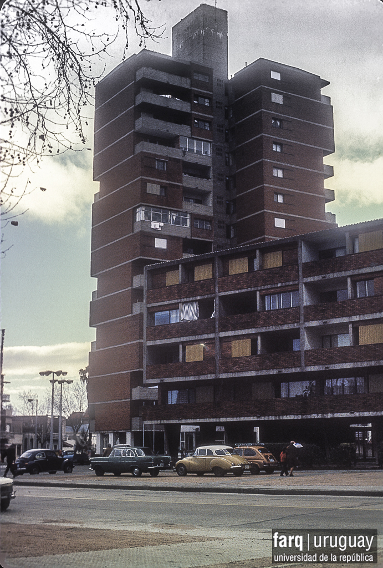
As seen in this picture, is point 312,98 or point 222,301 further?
point 222,301

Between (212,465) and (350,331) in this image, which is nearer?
(212,465)

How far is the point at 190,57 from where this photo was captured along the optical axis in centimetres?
6538

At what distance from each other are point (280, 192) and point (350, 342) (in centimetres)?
2304

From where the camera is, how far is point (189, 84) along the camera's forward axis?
6800cm

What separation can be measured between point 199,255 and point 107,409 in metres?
18.6

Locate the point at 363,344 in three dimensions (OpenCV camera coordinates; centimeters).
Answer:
(1086, 382, 4503)

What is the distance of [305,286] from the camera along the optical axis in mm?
48719

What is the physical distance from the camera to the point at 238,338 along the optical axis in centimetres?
5128

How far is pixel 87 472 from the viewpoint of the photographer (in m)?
40.7

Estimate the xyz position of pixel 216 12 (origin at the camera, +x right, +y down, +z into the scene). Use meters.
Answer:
(0.35, -3.74, 9.86)

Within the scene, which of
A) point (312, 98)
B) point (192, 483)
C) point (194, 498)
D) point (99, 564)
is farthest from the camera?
point (192, 483)

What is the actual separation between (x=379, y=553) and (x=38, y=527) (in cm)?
476

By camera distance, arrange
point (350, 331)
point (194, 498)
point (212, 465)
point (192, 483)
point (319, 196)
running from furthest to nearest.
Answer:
1. point (319, 196)
2. point (350, 331)
3. point (212, 465)
4. point (192, 483)
5. point (194, 498)

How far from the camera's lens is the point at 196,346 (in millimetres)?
53781

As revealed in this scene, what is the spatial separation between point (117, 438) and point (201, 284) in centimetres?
1721

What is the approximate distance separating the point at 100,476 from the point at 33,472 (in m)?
4.34

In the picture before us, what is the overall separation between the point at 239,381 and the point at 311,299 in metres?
8.27

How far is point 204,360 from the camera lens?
53.0 meters

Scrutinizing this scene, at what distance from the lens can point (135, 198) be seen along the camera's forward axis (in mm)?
63531

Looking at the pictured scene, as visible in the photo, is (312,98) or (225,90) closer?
(312,98)

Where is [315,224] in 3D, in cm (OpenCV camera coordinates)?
(1146, -550, 6594)

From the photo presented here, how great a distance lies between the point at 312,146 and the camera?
207 feet
